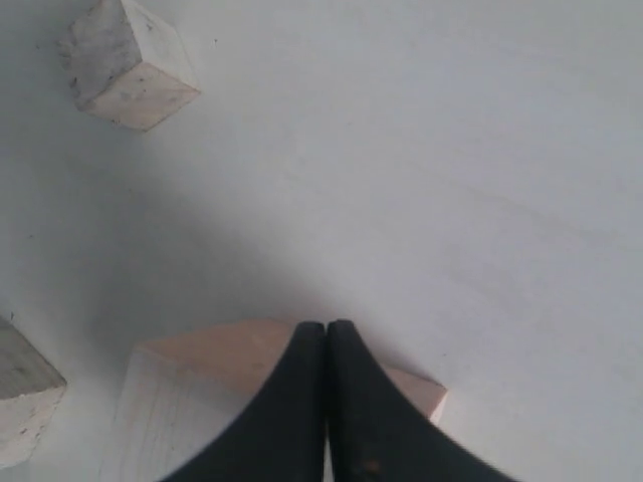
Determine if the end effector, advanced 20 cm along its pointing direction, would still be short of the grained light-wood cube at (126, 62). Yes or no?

no

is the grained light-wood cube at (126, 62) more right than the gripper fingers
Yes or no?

no

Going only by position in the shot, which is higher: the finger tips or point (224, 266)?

point (224, 266)

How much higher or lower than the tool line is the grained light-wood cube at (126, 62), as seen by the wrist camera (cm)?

up 6.3 cm

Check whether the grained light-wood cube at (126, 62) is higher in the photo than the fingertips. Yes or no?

yes

